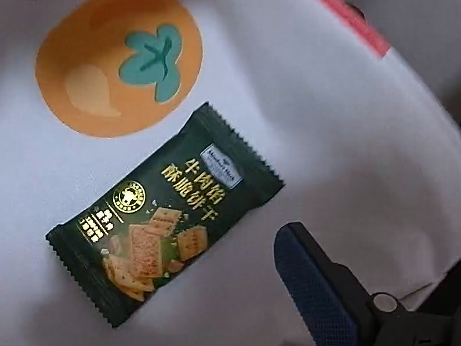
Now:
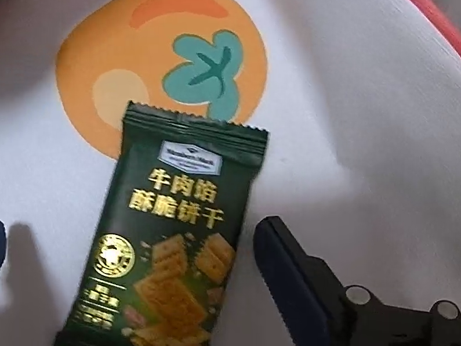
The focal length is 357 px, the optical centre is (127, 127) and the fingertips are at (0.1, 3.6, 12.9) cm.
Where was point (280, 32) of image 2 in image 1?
[211, 20]
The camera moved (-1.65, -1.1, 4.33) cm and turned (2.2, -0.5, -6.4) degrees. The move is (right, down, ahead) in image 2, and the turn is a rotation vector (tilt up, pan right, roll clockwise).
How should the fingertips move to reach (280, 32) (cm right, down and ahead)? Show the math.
In image 1: (211, 20)
Lens distortion: too large to triangulate
Estimated depth ≈ 13.0 cm
Right of the camera ≈ 6.2 cm
Down from the camera ≈ -3.8 cm
From the fingertips = (right, down, depth) - fingertips = (6.2, -3.8, 13.0) - (0.1, 3.6, 12.9) = (6.1, -7.4, 0.1) cm
Would the fingertips close on that exact spot? no
